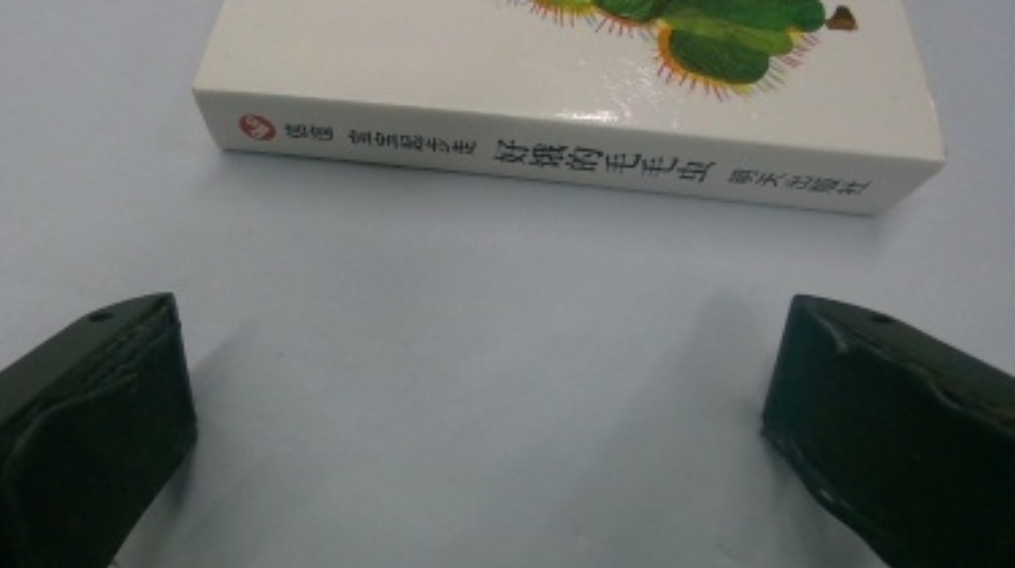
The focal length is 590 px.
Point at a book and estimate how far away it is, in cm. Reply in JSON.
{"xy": [572, 101], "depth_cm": 10.1}
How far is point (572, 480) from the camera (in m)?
0.09
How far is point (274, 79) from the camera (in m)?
0.10
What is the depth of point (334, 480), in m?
0.09
